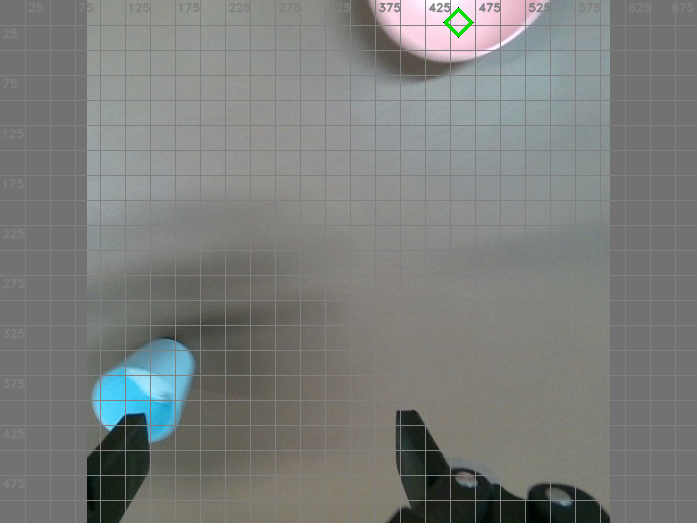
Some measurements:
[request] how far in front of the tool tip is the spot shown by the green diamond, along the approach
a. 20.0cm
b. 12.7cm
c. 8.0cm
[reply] a. 20.0cm
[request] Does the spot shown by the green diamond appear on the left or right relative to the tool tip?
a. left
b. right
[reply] b. right
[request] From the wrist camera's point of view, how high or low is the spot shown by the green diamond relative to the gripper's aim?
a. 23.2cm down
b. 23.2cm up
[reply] b. 23.2cm up
